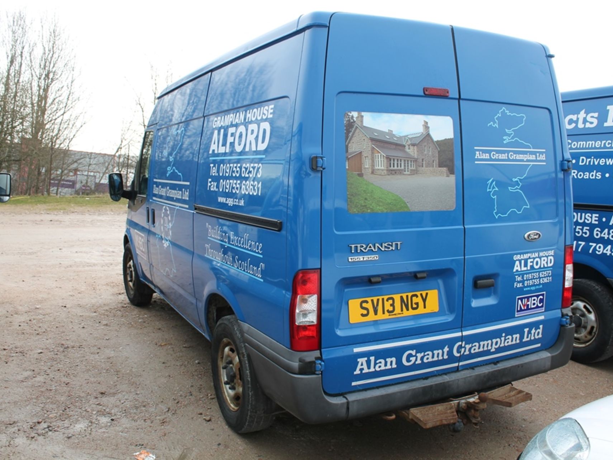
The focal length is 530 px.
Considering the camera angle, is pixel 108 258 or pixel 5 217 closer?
pixel 108 258

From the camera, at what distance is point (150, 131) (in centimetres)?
568

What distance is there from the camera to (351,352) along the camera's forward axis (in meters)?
2.87

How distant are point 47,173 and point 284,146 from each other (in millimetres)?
29832

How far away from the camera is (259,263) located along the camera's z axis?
311cm

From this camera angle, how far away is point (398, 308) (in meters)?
3.00

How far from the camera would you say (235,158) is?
11.4 feet

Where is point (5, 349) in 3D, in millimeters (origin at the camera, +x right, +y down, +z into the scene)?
(-2873, 1142, 5027)

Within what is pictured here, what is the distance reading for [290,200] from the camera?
281cm

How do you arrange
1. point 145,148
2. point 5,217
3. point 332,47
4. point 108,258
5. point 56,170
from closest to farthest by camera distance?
point 332,47
point 145,148
point 108,258
point 5,217
point 56,170

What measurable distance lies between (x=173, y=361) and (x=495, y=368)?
287cm

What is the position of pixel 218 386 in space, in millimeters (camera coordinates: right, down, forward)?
(-622, 1107, 3762)

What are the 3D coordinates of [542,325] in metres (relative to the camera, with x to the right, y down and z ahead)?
(1.54, 0.63, 3.53)

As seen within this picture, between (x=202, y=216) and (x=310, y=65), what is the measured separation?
1586 mm

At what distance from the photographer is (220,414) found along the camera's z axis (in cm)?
386

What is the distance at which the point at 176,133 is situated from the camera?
4752 millimetres

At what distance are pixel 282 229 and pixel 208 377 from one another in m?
2.19

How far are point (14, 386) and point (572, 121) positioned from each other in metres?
5.45

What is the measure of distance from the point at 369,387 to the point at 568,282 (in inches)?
65.9

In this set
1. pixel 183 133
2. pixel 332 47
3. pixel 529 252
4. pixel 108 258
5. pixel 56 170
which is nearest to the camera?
pixel 332 47

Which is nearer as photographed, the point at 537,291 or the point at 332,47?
the point at 332,47

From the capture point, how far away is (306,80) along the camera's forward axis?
2790mm
